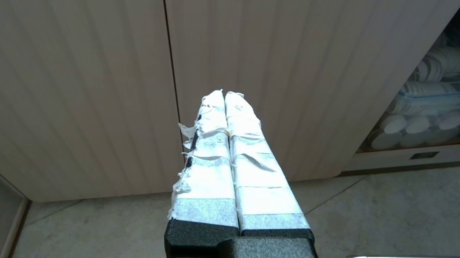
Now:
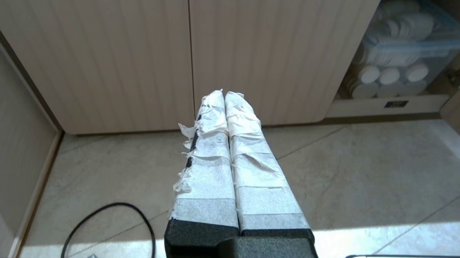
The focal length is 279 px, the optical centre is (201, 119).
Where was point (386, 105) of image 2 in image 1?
[412, 157]
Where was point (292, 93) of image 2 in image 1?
[304, 154]
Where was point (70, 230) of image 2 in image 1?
out of view
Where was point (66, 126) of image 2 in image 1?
[31, 195]
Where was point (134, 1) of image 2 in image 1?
[99, 70]
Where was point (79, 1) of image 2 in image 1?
[23, 72]
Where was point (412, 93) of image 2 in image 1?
[442, 141]
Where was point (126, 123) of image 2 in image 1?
[104, 189]
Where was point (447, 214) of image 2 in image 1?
out of view
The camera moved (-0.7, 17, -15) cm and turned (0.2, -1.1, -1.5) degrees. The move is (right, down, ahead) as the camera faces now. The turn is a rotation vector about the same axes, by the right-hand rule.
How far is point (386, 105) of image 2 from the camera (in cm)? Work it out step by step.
In image 1: (412, 157)
Lens distortion: small
Without the rotation = (412, 157) rotated by (-0.2, 1.1, 1.5) degrees = (420, 164)
Shift in y = 164 - 105 = 59 px
Pixels from centre = 164 - 119 = 45 px
Depth = (focal length * move down - pixels from centre * move ahead) / shift = (279 * 17 - 45 * (-15)) / 59 = (4743 - (-675)) / 59 = 5418 / 59 = 91.8 cm
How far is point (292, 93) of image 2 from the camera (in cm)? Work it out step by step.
In image 1: (304, 154)
Lens distortion: small
Without the rotation = (304, 154) rotated by (-0.2, 1.1, 1.5) degrees = (309, 158)
Shift in y = 158 - 93 = 65 px
Pixels from centre = 158 - 119 = 39 px
Depth = (focal length * move down - pixels from centre * move ahead) / shift = (279 * 17 - 39 * (-15)) / 65 = (4743 - (-585)) / 65 = 5328 / 65 = 82.0 cm
